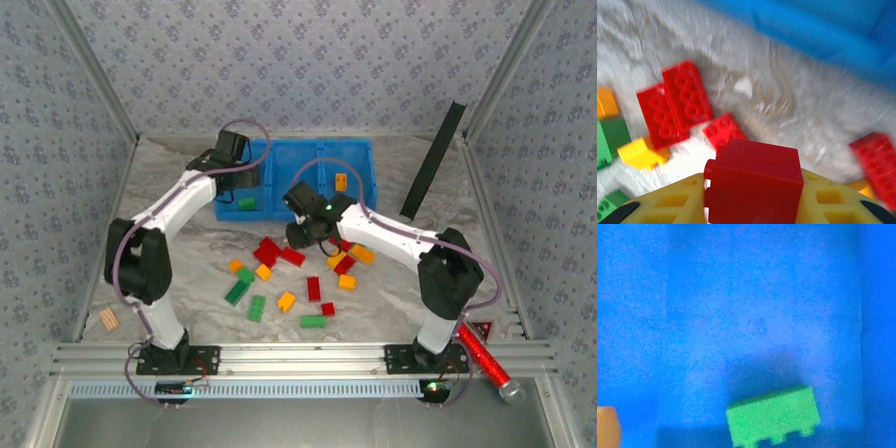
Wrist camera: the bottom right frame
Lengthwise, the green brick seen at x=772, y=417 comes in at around 4.8 cm.
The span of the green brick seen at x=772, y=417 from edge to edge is 2.6 cm.
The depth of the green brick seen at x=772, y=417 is 19.9 cm.
